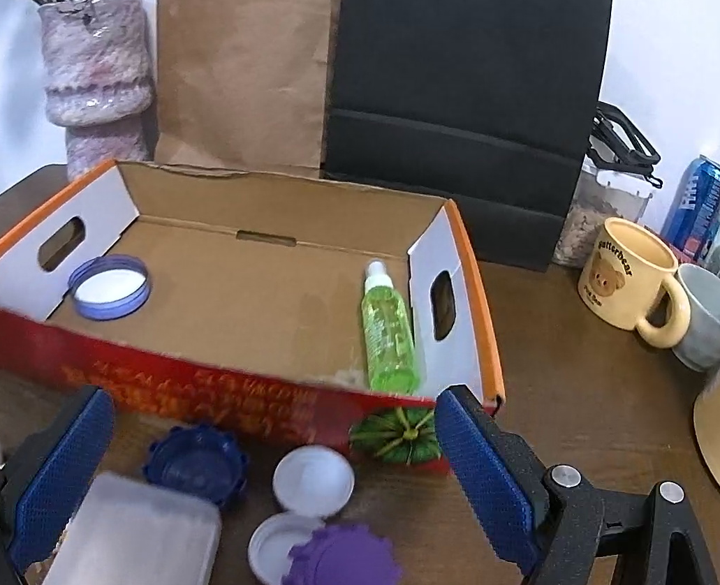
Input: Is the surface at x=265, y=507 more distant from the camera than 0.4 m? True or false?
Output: False
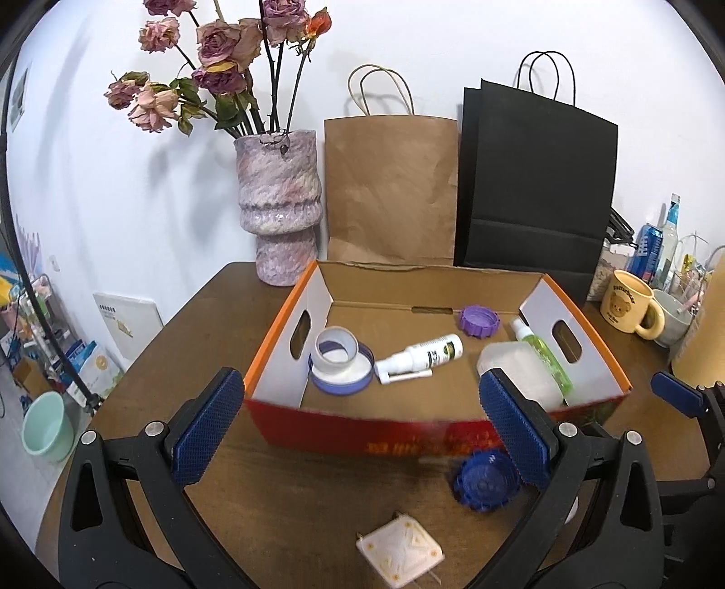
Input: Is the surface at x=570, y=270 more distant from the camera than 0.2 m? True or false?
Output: True
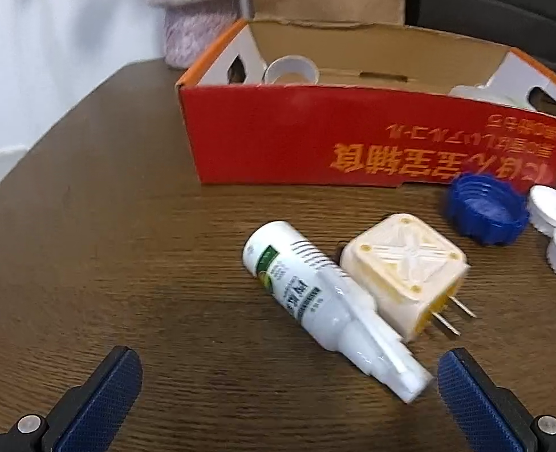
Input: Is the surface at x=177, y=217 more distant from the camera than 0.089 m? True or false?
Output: True
